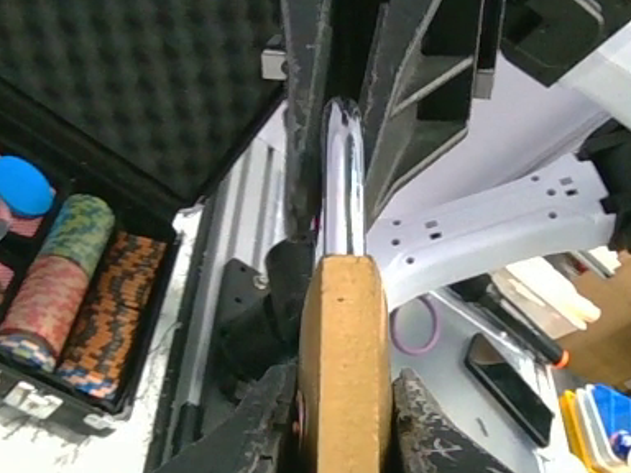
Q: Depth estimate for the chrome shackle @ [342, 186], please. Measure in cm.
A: 14.4 centimeters
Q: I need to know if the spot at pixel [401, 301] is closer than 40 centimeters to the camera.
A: no
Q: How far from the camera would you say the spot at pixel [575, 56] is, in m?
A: 0.326 meters
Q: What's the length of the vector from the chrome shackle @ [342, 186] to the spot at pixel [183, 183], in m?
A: 0.494 meters
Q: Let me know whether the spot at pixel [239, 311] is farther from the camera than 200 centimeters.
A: no
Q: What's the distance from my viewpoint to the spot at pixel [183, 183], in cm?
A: 62.2 centimeters
